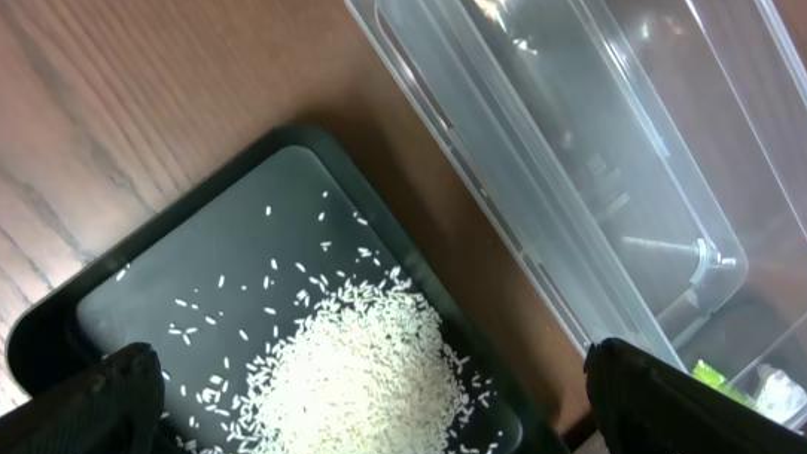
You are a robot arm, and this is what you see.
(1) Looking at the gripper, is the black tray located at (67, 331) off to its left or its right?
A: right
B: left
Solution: B
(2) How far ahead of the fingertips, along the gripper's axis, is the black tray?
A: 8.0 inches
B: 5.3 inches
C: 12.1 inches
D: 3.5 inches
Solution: B
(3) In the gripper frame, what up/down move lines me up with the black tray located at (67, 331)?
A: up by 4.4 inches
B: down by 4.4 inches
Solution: B
